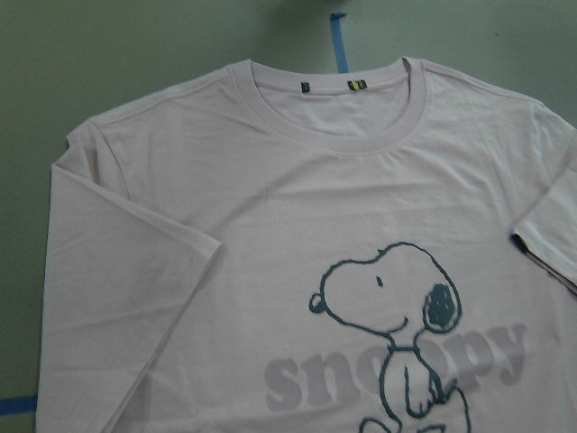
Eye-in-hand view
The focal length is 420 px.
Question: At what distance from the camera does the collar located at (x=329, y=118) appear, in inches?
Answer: Depth: 15.6 in.

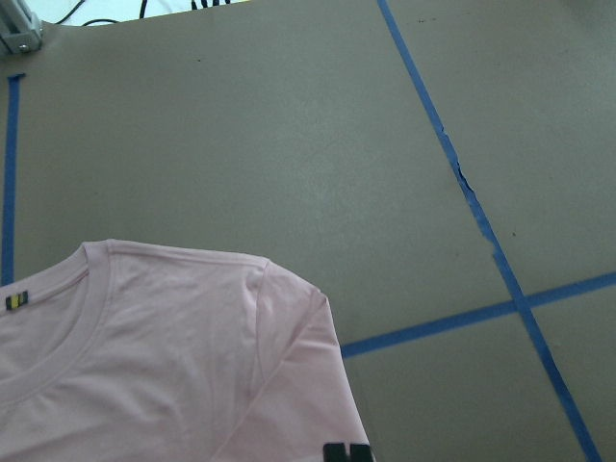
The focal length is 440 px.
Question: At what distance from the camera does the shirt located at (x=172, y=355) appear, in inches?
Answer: Depth: 13.1 in.

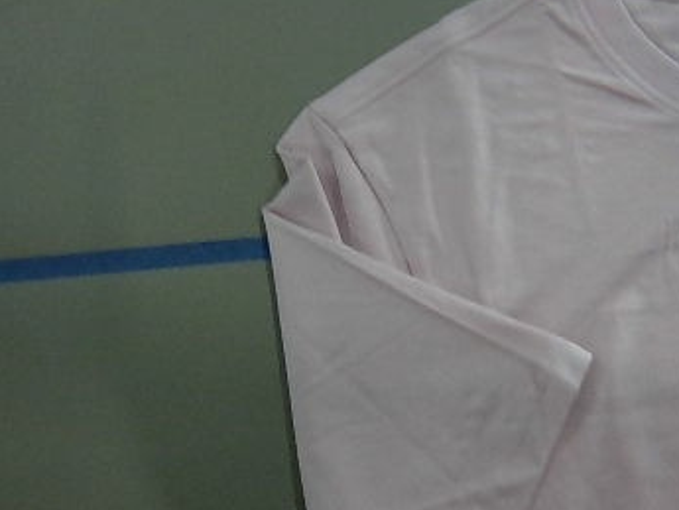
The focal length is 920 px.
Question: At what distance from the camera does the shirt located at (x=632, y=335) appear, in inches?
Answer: Depth: 14.6 in.

